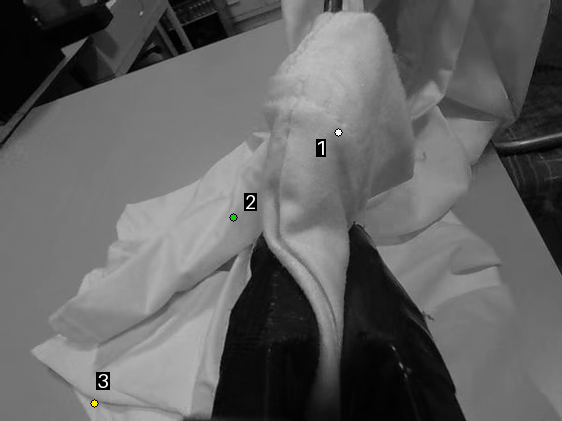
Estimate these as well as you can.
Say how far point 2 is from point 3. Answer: around 16.2 cm
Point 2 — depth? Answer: around 26.5 cm
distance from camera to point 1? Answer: around 6.3 cm
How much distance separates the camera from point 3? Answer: around 24.4 cm
